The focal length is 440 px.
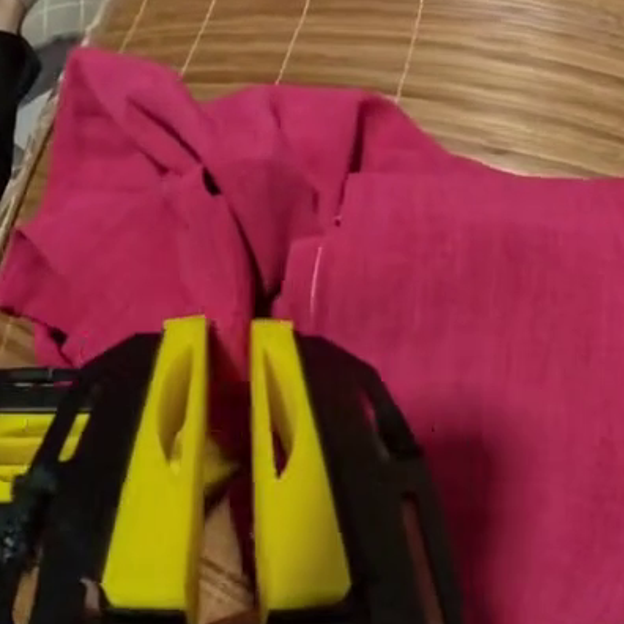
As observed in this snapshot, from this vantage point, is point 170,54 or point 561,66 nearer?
point 561,66

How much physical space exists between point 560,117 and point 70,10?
22.93 inches

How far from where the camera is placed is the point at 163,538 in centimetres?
6.2

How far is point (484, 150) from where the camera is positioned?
203 mm

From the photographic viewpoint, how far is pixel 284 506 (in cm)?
7.1

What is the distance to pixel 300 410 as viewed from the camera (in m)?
0.09

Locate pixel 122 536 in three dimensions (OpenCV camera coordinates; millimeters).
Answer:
(-30, 36, 60)

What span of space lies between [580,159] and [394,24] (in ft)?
0.42

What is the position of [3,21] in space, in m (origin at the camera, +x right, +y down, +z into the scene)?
(-0.383, -0.398, 0.414)

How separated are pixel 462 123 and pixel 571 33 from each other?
0.09 meters

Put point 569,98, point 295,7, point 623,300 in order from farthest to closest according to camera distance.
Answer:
1. point 295,7
2. point 569,98
3. point 623,300

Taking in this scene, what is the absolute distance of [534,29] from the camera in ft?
0.67

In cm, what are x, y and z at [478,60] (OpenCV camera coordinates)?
(9.3, -13.3, 21.1)

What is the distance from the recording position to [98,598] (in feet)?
0.17

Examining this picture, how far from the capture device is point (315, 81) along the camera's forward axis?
0.24 metres

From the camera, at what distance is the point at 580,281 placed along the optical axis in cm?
15.0

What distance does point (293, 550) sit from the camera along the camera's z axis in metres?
0.07

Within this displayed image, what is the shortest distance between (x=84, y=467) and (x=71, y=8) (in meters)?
0.63

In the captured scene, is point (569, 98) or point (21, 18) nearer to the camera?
point (569, 98)

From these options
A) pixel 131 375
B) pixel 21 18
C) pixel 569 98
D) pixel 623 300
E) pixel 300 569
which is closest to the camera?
pixel 300 569

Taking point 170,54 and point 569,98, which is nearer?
point 569,98

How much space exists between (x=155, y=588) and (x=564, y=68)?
272mm
